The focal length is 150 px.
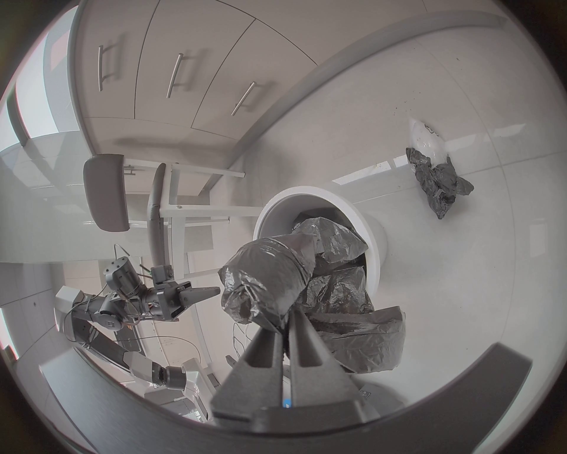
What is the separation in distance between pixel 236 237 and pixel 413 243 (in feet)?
2.782

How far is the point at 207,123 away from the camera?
485mm

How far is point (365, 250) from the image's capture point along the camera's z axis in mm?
145

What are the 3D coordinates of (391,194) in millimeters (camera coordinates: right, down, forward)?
(262, -81, 322)

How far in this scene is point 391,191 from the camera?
320 millimetres

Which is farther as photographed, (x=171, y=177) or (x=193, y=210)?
(x=171, y=177)

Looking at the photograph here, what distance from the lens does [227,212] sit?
1.515 ft

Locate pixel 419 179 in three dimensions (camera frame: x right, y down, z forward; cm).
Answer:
(26.6, -9.5, 23.1)

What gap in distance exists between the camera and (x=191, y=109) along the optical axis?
39.2 centimetres

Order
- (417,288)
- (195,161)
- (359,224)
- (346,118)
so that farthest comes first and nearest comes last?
(195,161), (346,118), (417,288), (359,224)

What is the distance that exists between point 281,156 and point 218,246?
0.858 m

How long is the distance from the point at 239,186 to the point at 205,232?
0.608m

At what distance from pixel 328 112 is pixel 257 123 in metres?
0.319

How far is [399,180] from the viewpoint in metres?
0.304

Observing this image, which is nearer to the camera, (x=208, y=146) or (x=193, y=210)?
(x=193, y=210)

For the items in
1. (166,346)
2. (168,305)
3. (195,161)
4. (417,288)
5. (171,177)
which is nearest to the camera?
(168,305)

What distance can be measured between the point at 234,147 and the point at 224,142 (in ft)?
0.334

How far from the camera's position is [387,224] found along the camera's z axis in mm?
333

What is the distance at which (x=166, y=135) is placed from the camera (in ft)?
1.548

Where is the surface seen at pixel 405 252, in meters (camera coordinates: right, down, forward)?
(0.289, 0.060, 0.302)

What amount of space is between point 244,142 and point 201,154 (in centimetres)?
22.8

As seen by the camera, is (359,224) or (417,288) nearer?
(359,224)

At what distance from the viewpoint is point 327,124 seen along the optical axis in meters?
0.432
